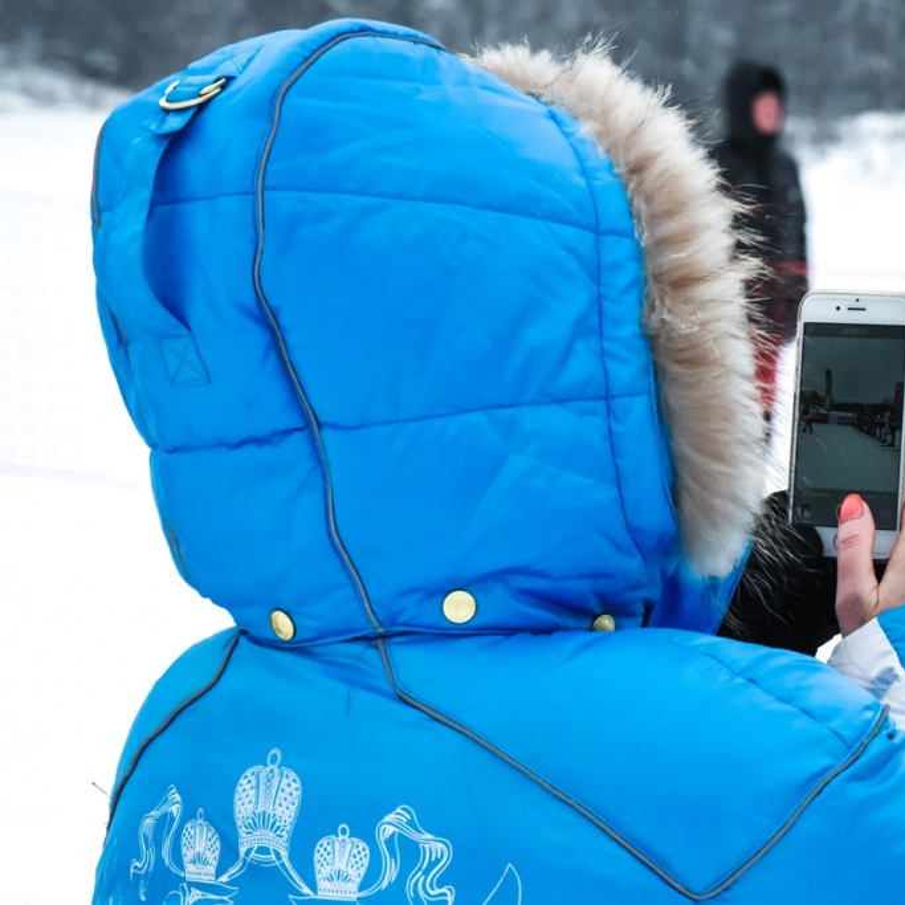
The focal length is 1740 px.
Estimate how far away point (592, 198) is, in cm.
89.0
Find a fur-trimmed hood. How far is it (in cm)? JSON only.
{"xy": [431, 341], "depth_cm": 84.8}
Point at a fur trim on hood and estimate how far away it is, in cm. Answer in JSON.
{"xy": [675, 289], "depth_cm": 91.5}
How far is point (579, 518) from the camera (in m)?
0.877
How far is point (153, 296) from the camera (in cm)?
84.4
